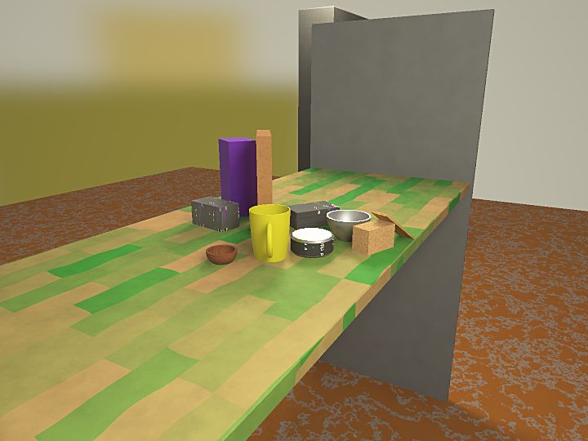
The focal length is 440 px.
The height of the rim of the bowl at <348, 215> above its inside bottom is 0.045 m.
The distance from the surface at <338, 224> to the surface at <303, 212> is 0.122 m.
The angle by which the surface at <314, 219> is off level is 90°.
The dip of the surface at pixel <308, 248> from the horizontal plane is 90°.
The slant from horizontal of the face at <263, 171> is 90°.
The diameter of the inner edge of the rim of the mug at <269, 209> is 0.073 m.
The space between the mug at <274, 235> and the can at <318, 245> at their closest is 0.008 m.
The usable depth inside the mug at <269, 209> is 0.088 m.
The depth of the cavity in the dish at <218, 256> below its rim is 0.017 m.
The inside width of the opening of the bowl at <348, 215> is 0.087 m.
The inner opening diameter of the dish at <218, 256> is 0.049 m.
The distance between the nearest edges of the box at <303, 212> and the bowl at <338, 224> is 0.053 m.
